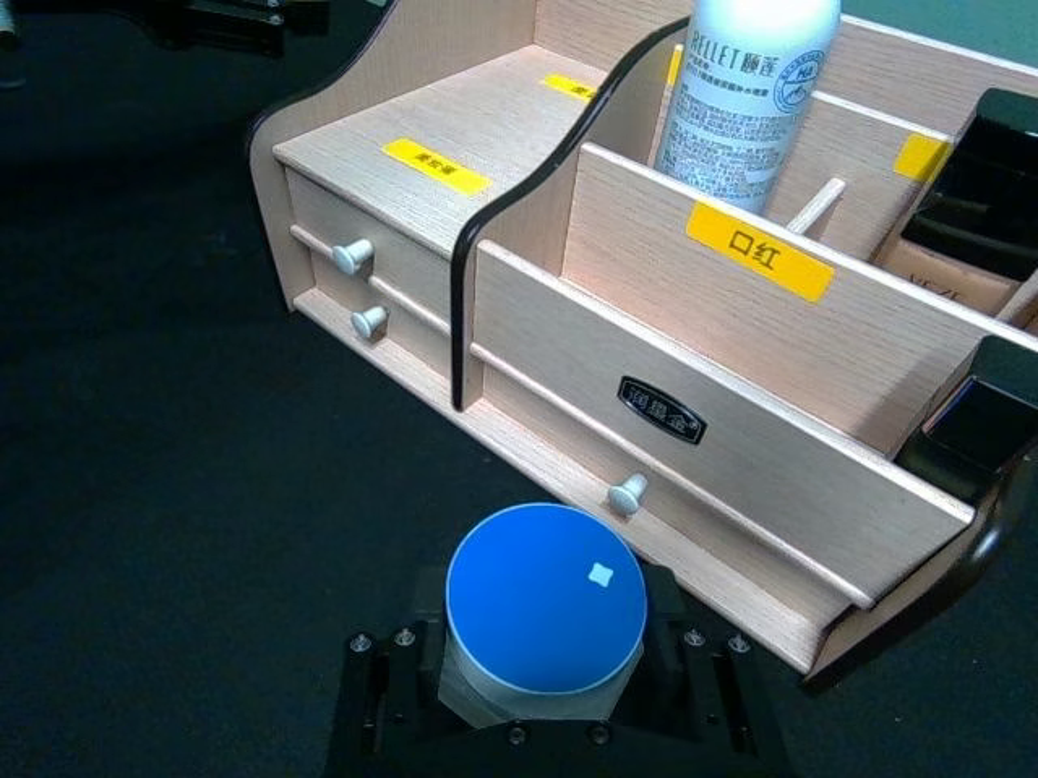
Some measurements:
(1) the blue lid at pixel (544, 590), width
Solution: Approx. 0.046 m
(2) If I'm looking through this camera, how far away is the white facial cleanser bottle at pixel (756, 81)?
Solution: Approx. 0.191 m
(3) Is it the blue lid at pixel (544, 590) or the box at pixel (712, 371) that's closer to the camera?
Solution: The blue lid
